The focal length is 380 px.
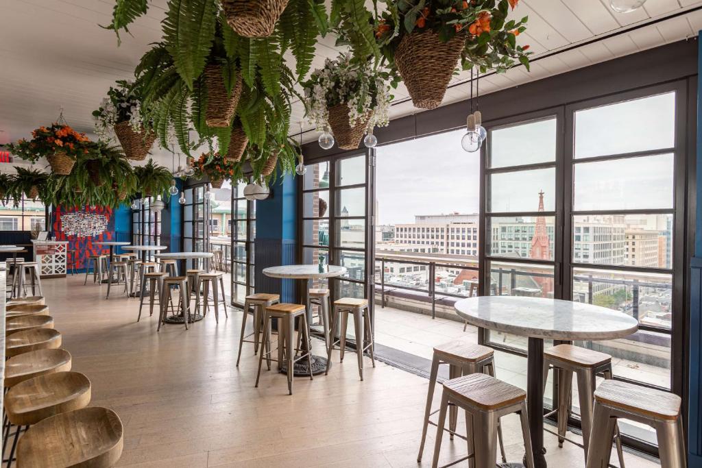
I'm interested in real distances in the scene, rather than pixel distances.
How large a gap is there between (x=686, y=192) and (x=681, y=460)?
153 cm

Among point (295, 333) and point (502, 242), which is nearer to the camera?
point (502, 242)

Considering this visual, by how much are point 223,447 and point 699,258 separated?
2.93 m

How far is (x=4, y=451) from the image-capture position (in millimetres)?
1993

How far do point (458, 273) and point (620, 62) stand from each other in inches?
148

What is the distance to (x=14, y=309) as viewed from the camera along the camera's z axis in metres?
2.77

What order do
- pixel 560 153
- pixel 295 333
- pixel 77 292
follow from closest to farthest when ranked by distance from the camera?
pixel 560 153, pixel 295 333, pixel 77 292

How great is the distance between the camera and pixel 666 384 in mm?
2379

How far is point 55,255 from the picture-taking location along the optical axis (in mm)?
9672

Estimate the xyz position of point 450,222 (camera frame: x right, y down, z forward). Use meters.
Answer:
(1.62, -0.19, 6.30)

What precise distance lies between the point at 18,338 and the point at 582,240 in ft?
11.4

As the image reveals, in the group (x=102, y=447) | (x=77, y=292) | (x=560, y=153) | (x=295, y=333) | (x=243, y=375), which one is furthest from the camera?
(x=77, y=292)

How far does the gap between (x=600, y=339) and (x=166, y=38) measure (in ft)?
6.27

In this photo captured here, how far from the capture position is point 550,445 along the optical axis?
2.48 metres

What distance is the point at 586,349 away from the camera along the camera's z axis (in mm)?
2334

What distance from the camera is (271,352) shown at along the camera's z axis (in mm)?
3990

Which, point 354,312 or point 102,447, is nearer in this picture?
point 102,447

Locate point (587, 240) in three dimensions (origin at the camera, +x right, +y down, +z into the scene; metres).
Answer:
(1.66, 0.05, 2.70)

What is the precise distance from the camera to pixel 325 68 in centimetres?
185

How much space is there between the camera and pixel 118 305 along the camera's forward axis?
21.5 ft

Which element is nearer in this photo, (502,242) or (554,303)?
(554,303)

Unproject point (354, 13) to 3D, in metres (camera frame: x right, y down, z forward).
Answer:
(0.01, -0.57, 0.99)

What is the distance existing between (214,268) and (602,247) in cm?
808
